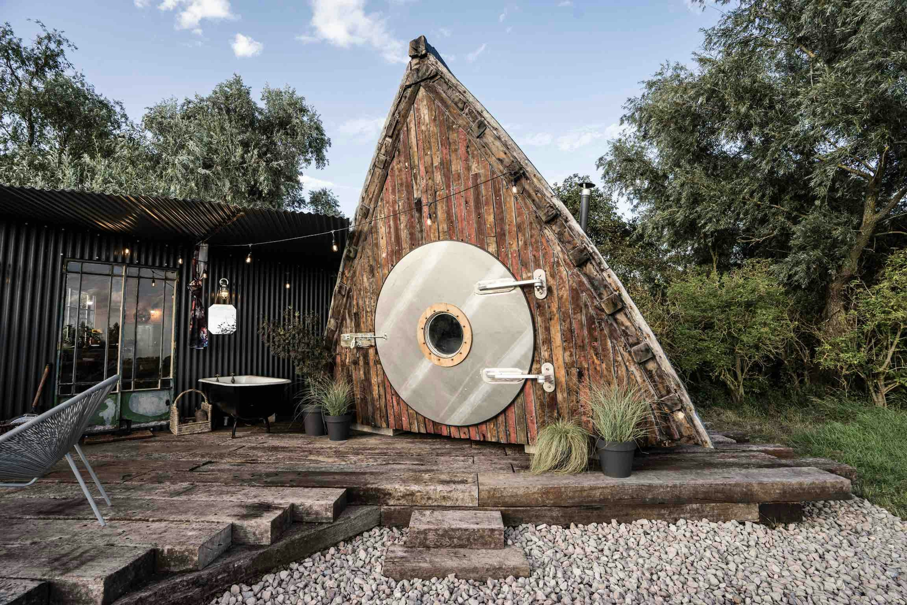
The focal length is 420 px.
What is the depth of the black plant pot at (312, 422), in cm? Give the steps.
Edges: (312, 405), (316, 436)
Physical span ≈ 38.2 cm
Span in the image = √((316 - 312)² + (436 - 405)²) = 31 px
Depth = focal length · physical span / span in the image = 420 · 38.2 / 31 = 517.5 cm
